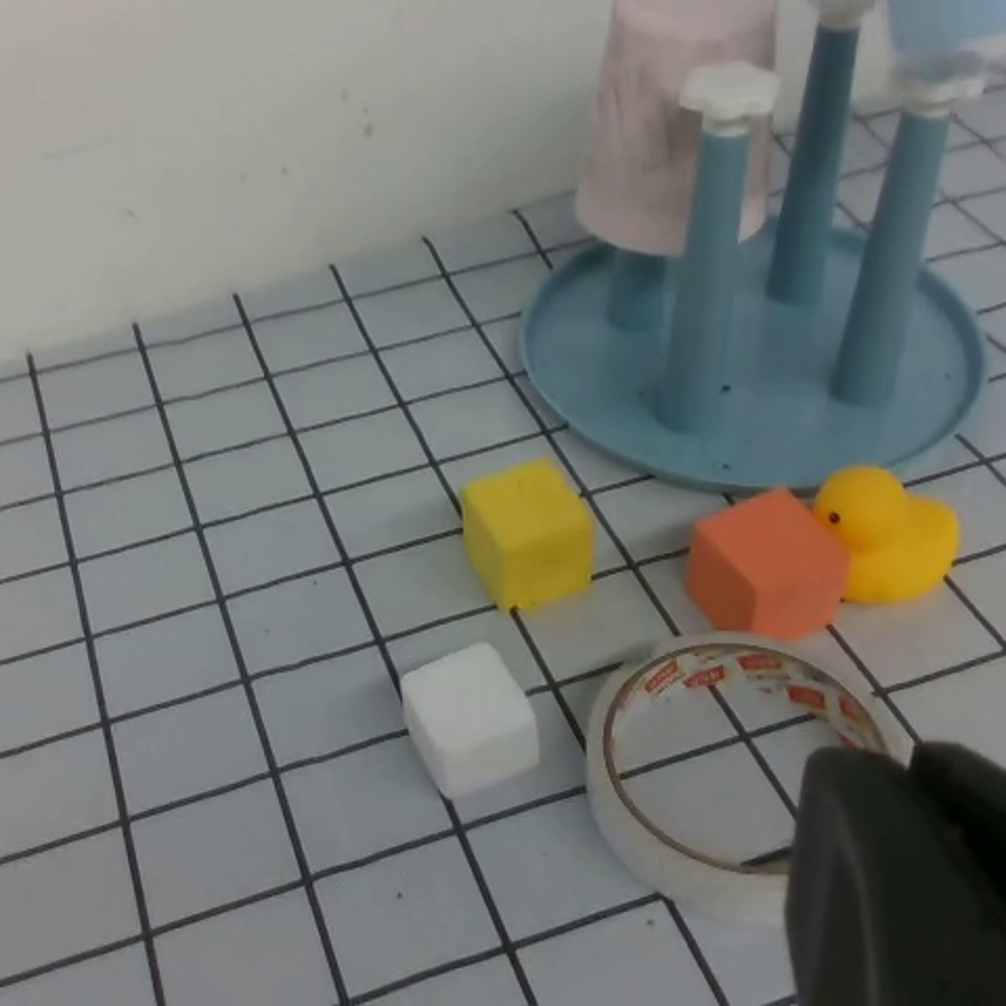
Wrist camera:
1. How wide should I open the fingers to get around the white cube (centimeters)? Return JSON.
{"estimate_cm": 3.6}
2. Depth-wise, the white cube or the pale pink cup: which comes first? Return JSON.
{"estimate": "white cube"}
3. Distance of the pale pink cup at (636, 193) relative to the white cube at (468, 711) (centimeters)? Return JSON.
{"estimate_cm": 22.3}
